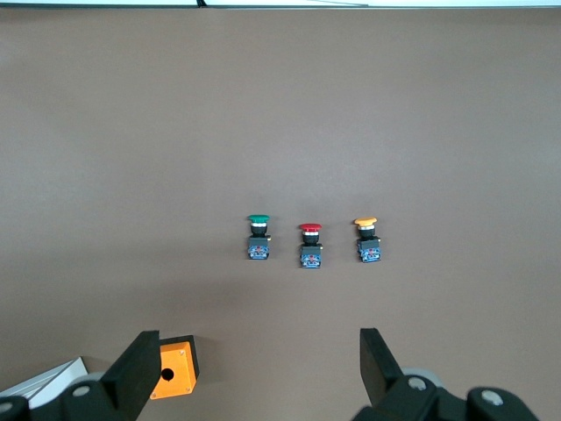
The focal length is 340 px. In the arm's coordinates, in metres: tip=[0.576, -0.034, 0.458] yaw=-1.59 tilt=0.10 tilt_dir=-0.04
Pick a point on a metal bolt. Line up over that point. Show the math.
Metal bolt: pixel (489, 396)
Spot straight below the gripper: (274, 240)
Error right in the picture ≈ 0.069 m
Error up in the picture ≈ 0.008 m, ignoring height (the point only appears below the landing spot because of the viewpoint)
Picture right, in the arm's axes = (cos(yaw), sin(yaw)) = (cos(-1.59), sin(-1.59)) = (-0.019, -1.000)
Picture up, in the arm's axes = (-sin(yaw), cos(yaw)) = (1.000, -0.019)
Move = error right × picture right + error up × picture up = 0.069 × (-0.019, -1.000) + 0.008 × (1.000, -0.019) = (0.007, -0.069) m
Goal = tip + move = (0.576, -0.034) + (0.007, -0.069) = (0.583, -0.103) m
Length of the move = √(0.007² + (-0.069)²) = 0.069 m
Already lined up (within 0.02 m)? 0.069 ≥ 0.02, so no
